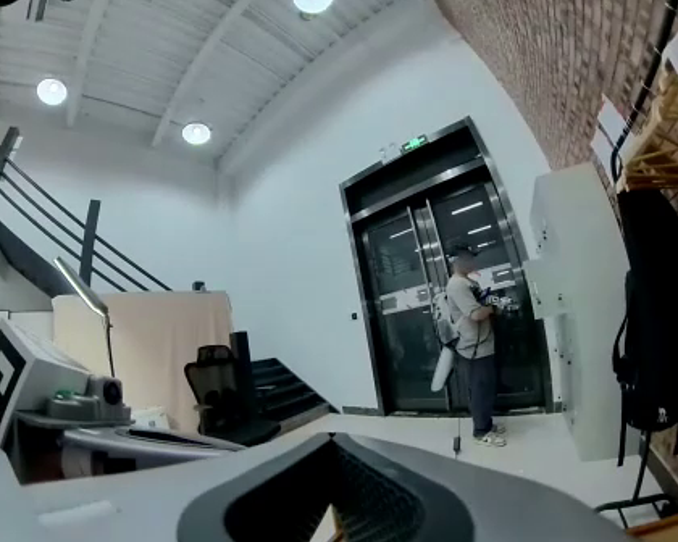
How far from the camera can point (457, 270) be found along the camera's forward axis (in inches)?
76.07

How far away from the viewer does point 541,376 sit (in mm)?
1816

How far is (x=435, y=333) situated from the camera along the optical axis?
2.610 m

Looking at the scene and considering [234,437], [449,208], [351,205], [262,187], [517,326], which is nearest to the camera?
[234,437]

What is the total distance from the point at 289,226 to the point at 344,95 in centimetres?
228.3

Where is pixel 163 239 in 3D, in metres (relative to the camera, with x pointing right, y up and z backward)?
(-2.863, 0.602, -3.560)

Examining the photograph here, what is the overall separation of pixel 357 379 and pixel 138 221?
4174 millimetres

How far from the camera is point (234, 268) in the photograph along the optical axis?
4414 mm

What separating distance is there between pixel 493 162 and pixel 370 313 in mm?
2249

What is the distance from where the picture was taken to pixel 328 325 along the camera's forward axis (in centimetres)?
330.8

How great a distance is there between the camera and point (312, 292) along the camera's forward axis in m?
3.520

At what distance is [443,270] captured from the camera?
2681 millimetres

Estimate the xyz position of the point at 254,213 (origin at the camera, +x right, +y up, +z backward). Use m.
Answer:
(-1.576, 1.101, -4.481)

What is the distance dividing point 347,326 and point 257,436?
1891 millimetres

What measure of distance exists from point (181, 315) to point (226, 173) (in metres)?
3.876

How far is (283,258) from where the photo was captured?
392.8 cm

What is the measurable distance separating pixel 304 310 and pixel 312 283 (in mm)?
432

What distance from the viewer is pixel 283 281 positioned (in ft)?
12.694

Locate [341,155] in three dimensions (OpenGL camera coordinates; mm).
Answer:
(36, 1695, -3501)

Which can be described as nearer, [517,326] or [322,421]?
[517,326]

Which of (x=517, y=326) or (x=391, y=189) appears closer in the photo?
(x=517, y=326)

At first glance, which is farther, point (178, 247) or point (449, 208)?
point (178, 247)

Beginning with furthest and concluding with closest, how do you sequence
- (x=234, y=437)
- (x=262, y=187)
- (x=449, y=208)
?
(x=262, y=187) > (x=449, y=208) > (x=234, y=437)
